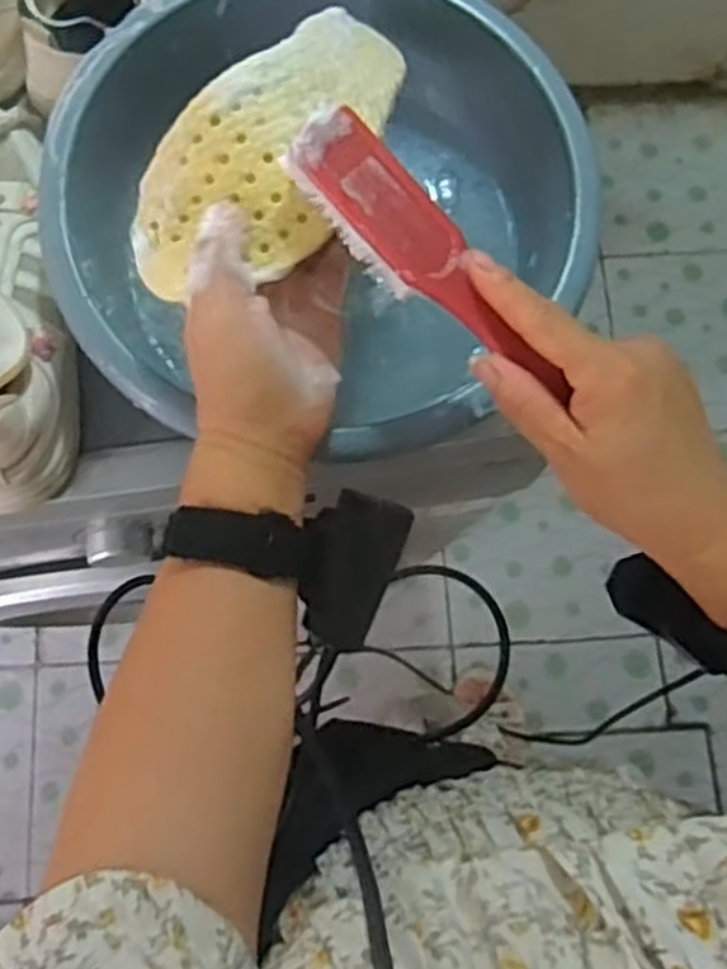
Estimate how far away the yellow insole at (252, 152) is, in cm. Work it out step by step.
Edges: (333, 6), (184, 302)
Actual size ≈ 16.0 cm
Apparent size = √((333 - 184)² + (302 - 6)²) = 331 px
Focal length ≈ 920 px
Distance from the camera = focal length × actual size / apparent size = 920 × 16.0 / 331 = 44.5 cm
